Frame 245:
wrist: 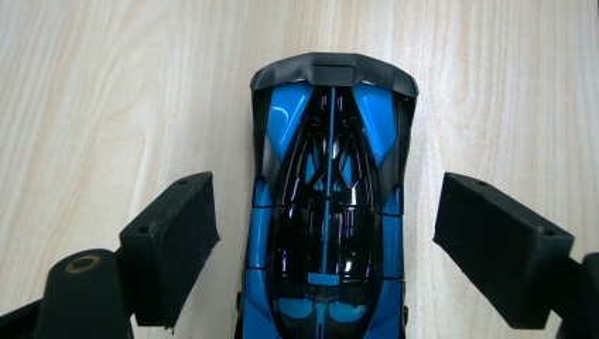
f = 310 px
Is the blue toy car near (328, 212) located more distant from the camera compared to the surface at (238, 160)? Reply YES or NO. NO
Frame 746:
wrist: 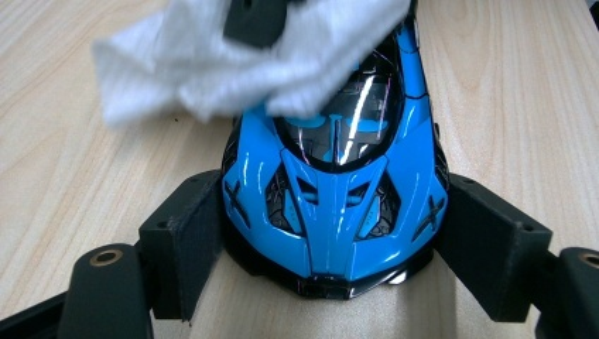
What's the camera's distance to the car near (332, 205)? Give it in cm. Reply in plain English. Its depth is about 7.8 cm.
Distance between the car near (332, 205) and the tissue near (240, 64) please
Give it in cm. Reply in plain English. About 4.7 cm, straight-line.
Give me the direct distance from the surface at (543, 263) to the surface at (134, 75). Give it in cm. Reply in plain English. About 11.7 cm, straight-line.
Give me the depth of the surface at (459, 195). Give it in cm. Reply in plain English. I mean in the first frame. About 8.8 cm from the camera.
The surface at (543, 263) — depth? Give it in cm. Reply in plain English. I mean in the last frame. It's about 6.1 cm away.
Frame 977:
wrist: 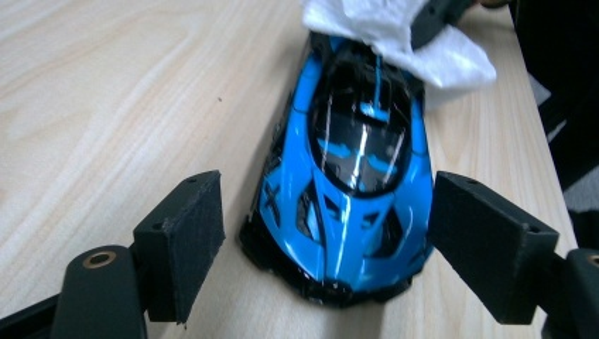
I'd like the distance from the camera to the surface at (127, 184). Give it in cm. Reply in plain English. I'd say 11.4 cm.
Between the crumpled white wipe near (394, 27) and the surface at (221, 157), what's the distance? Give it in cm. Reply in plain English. My estimate is 9.5 cm.
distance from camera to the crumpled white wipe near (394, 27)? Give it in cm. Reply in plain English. Approximately 13.5 cm.
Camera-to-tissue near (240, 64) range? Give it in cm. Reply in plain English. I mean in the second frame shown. 8.7 cm, roughly.
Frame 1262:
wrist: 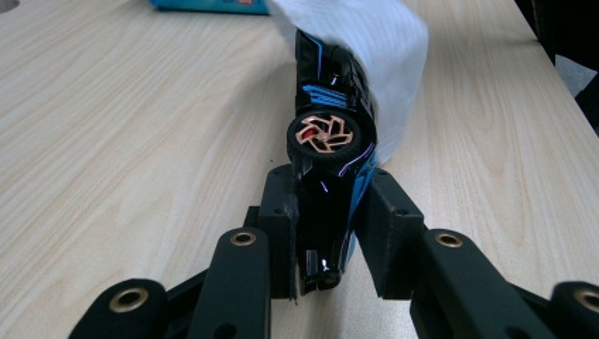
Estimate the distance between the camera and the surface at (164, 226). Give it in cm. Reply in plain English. Its depth is about 14.3 cm.
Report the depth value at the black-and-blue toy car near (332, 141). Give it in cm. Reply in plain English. Its depth is about 7.4 cm.
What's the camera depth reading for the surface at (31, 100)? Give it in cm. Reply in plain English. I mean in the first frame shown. Its depth is about 16.7 cm.
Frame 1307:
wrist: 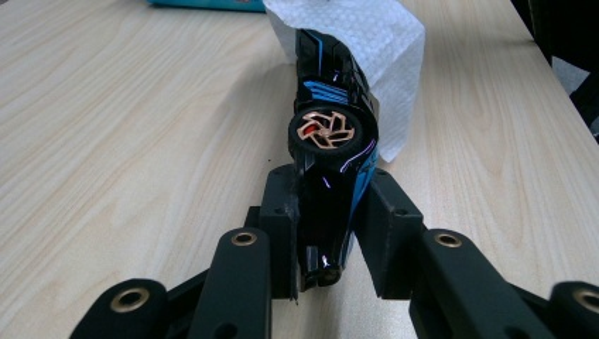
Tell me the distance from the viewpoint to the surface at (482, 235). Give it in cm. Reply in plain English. 14.3 cm.
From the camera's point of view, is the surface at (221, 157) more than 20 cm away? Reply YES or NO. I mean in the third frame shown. NO
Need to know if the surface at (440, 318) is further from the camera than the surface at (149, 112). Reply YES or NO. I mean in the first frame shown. NO
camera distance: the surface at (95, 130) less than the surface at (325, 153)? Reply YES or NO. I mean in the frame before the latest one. NO
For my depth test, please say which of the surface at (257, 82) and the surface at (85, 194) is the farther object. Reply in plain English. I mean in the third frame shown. The surface at (257, 82) is the more distant one.
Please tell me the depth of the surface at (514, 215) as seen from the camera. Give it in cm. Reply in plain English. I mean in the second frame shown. 6.5 cm.
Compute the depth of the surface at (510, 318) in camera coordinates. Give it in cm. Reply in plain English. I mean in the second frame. 6.6 cm or so.
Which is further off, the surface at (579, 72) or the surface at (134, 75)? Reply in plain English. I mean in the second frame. The more distant is the surface at (579, 72).
